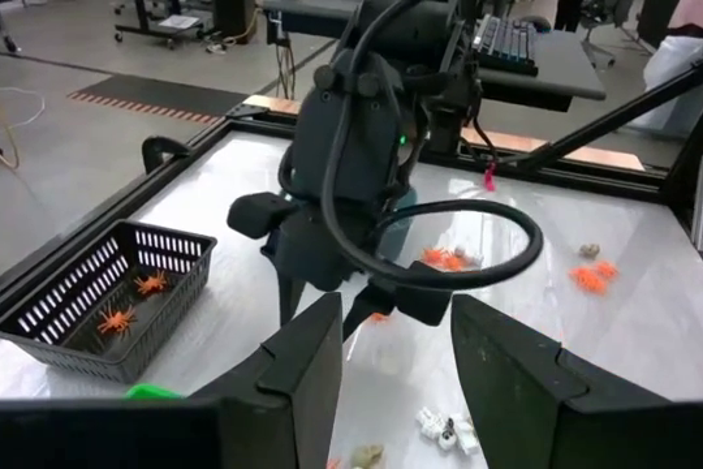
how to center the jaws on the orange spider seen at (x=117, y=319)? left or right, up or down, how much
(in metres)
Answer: left by 0.236, down by 0.148
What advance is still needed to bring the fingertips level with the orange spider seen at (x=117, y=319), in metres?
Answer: 0.242
